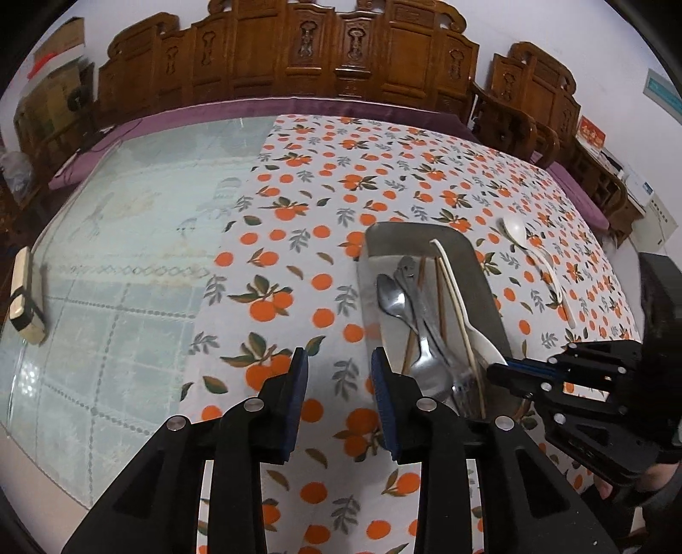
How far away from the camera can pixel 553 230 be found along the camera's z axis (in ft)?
1.332

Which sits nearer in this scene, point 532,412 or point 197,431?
point 197,431

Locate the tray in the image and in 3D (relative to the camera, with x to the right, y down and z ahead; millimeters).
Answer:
[408,227], at (73, -66, 267)

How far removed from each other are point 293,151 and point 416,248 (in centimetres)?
29.9

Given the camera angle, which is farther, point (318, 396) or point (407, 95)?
point (407, 95)

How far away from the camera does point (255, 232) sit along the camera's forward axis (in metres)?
0.306

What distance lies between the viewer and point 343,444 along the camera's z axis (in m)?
0.192

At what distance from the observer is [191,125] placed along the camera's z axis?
50.3 cm

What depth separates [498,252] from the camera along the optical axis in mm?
338

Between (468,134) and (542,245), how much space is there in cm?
80.9

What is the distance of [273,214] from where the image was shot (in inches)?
12.82

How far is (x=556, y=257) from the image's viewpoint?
359 mm

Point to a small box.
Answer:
(24,294)

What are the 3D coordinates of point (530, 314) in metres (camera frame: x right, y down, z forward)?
(0.255, 0.033, 0.284)

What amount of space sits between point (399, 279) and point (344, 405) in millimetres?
145

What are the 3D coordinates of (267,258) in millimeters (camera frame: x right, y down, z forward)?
(-83, -36, 288)

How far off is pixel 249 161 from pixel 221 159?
6.3 cm

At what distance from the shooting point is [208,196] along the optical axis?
347mm

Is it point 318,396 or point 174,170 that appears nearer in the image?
point 318,396
